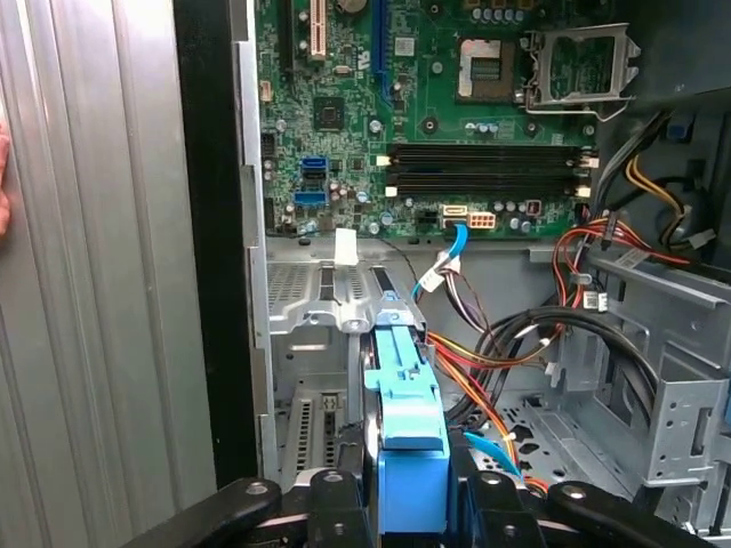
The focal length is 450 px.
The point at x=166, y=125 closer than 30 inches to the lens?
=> Yes
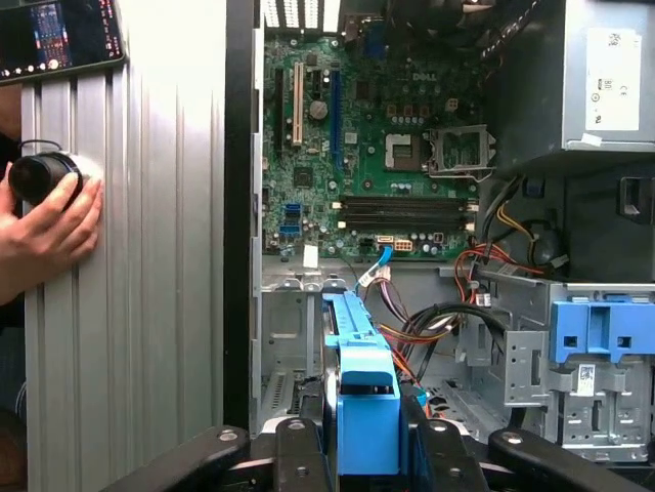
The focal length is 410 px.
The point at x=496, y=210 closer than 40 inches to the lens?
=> Yes
